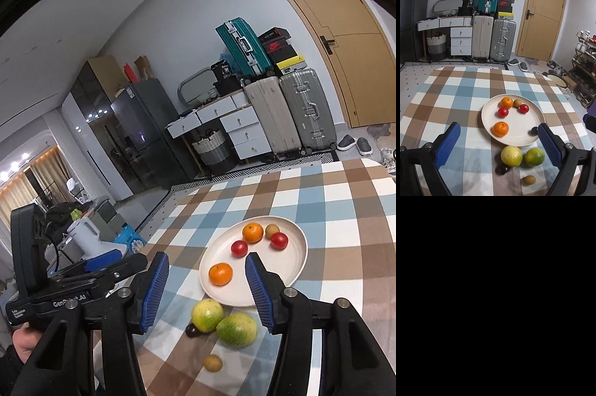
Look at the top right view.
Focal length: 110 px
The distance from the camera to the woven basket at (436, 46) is 1.38 m.
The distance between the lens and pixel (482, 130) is 0.29 m.
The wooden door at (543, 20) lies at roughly 1.67 m from the camera.
